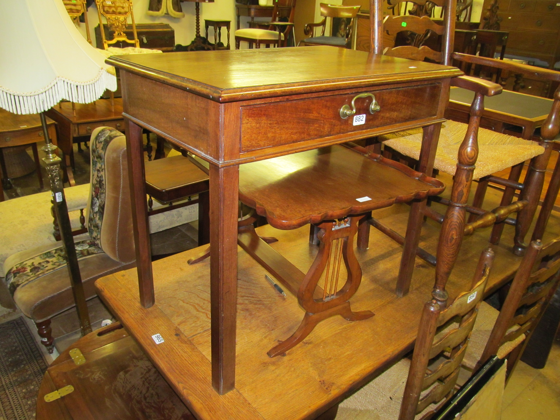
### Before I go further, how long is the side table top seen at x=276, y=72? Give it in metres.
0.962m

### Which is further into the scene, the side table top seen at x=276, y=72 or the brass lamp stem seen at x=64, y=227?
the brass lamp stem

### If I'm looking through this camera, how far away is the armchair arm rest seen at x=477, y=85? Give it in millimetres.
1916mm

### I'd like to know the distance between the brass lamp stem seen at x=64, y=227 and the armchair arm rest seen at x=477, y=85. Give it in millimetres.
1446mm

